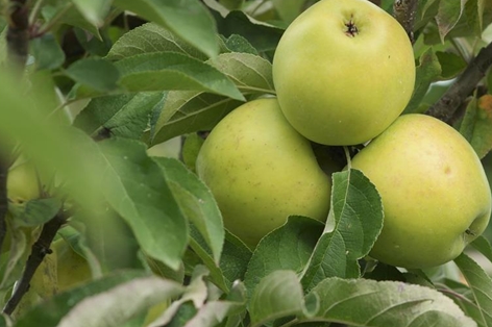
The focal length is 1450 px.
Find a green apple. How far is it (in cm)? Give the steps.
Location: (425, 192)
Edges: (413, 114), (437, 265)
Apparent span = √((437 − 413)² + (265 − 114)²) = 153 px
True span ≈ 7.3 cm
Distance = focal length × true span ÷ apparent span = 1450 × 7.3 ÷ 153 = 69.2 cm
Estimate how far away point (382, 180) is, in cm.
69.2
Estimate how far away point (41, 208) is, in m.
0.64
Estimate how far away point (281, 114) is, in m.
0.71
